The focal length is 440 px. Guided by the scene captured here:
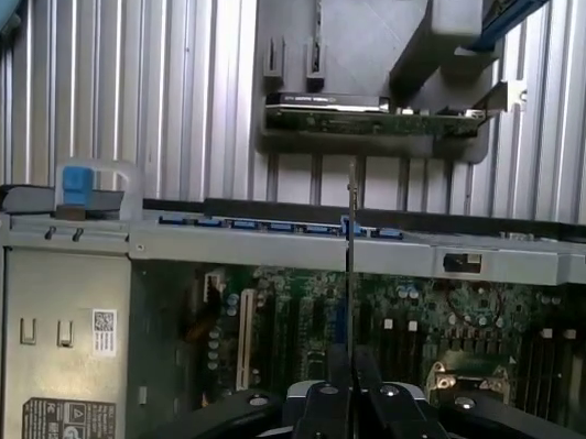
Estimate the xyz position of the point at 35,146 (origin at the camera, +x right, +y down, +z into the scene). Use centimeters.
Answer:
(-23.0, -6.5, 39.8)

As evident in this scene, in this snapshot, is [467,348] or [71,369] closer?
[71,369]

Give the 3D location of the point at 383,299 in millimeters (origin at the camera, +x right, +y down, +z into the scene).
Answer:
(79, 70, 372)

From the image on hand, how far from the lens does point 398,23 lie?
37.7 centimetres

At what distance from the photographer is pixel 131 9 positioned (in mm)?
393

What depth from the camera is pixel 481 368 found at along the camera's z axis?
36.9 centimetres

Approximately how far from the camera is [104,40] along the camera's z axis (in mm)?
395

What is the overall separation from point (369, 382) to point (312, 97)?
238mm

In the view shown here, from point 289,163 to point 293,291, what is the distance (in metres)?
0.114

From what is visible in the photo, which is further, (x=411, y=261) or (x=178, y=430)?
(x=411, y=261)

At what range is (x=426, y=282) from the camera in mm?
369

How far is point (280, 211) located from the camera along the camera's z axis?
0.377 metres

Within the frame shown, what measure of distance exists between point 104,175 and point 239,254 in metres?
0.129

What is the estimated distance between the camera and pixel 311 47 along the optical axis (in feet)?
1.207

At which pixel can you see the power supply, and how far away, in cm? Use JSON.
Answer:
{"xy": [62, 349], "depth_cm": 23.3}

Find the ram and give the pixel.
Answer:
(349, 283)

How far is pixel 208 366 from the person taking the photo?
0.376 meters

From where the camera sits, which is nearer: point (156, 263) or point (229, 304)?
point (156, 263)

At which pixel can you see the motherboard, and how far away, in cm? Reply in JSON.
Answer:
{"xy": [402, 316], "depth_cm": 37.1}

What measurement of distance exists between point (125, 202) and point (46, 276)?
56mm
